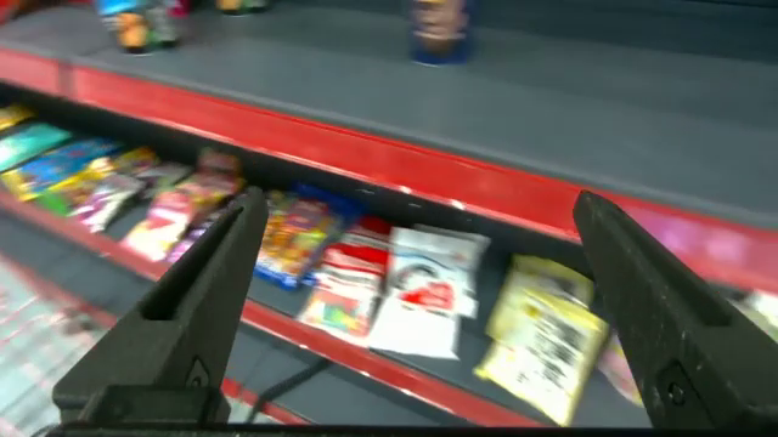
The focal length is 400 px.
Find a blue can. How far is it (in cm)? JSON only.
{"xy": [440, 29], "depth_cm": 40.1}
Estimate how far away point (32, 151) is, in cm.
101.5
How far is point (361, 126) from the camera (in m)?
0.34
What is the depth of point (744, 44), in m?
0.44
